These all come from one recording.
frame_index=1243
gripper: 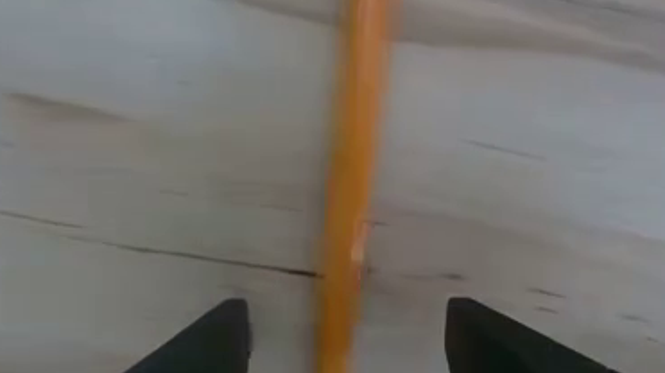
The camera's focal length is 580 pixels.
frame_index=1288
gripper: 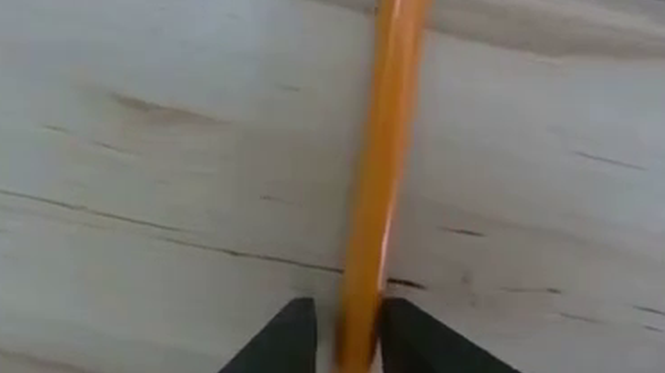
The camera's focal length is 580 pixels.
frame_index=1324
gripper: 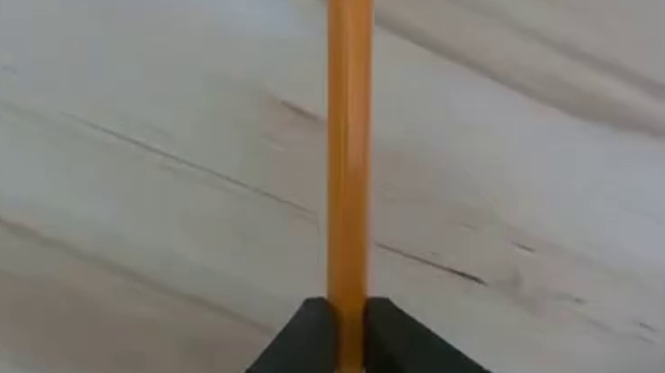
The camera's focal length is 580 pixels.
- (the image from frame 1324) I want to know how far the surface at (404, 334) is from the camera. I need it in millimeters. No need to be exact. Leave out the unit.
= 88
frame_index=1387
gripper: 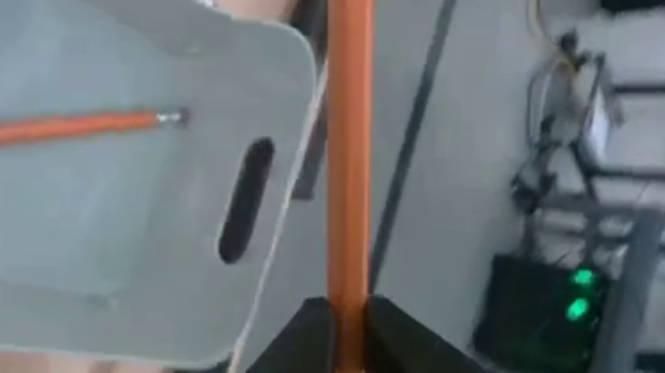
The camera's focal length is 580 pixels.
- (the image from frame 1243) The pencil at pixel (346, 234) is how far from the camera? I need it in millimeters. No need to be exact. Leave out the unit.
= 108
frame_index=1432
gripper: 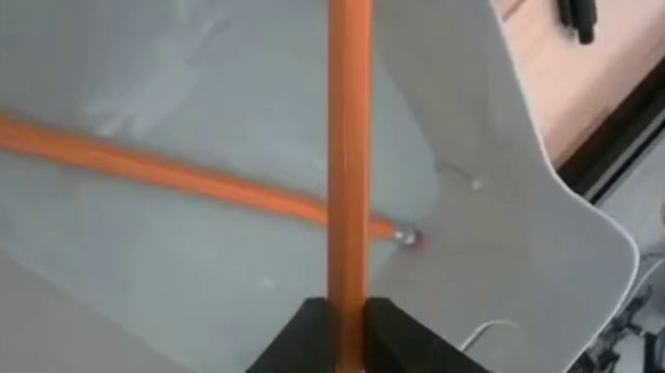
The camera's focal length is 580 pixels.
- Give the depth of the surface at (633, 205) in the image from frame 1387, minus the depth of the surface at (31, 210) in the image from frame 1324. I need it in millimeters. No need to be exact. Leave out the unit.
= 2550
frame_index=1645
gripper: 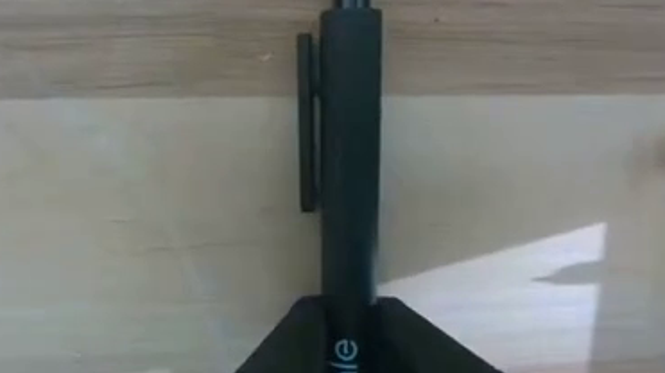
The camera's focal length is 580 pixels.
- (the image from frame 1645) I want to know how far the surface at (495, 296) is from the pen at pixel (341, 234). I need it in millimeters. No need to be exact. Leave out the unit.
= 34
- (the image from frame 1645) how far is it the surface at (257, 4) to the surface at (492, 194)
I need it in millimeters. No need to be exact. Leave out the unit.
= 50
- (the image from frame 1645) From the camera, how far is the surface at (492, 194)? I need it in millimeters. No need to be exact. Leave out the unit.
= 102
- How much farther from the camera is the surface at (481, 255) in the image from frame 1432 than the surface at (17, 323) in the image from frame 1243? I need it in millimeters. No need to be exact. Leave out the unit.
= 118
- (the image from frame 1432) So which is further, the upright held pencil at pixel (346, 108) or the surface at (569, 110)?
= surface at (569, 110)
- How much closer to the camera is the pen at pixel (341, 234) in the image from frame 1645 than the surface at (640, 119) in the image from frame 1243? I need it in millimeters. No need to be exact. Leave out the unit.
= 23
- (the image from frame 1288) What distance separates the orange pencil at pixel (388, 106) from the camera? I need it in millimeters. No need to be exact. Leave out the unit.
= 99
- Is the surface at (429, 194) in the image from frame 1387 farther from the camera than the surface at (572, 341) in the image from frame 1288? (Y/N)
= Y
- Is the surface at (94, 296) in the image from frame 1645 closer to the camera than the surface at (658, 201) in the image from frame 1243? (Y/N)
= Y
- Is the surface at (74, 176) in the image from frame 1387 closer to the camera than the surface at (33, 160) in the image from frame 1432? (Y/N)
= N
